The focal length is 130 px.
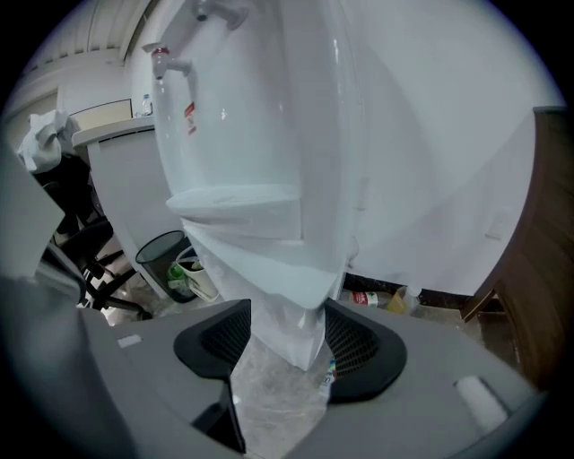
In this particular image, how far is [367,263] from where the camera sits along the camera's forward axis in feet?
1.198

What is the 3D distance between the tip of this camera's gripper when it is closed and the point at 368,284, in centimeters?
41.9

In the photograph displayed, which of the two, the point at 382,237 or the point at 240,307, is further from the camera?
the point at 382,237

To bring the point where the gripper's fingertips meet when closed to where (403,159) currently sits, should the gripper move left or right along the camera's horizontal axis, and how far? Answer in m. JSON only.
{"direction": "right", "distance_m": 0.238}

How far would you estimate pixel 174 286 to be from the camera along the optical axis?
0.463m

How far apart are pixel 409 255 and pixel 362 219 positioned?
0.172 meters

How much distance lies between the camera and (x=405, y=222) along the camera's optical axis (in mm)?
261

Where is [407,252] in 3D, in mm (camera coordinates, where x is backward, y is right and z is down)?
(-288, 317, 57)

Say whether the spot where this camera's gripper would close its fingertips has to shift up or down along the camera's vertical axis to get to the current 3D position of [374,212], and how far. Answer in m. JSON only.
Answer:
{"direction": "up", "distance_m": 0.096}

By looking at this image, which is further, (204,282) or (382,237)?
(204,282)

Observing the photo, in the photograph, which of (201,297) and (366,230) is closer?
(366,230)

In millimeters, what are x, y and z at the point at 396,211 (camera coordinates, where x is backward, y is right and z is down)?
(-261, 250, -45)

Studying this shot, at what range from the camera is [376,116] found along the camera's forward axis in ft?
0.611

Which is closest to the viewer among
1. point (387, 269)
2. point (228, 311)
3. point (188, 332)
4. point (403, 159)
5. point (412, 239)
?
point (188, 332)

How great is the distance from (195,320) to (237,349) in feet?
0.121

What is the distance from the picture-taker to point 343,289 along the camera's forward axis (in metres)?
0.433

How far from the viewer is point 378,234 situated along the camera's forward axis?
30.8cm

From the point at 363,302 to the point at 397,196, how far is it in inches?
12.79

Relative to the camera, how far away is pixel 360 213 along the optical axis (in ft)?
1.010

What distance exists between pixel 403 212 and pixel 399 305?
0.265 metres

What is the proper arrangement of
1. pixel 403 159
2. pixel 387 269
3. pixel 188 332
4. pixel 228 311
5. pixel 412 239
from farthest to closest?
pixel 387 269 → pixel 412 239 → pixel 403 159 → pixel 228 311 → pixel 188 332

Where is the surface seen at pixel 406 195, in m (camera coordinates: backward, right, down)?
(-0.235, 0.258, -0.076)

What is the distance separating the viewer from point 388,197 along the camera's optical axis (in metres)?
0.256

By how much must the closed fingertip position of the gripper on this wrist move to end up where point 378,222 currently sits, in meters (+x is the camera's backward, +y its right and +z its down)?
(-0.189, 0.227, -0.073)

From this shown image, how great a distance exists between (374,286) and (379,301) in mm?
53

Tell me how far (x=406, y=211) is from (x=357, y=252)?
0.565ft

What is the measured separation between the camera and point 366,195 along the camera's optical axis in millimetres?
279
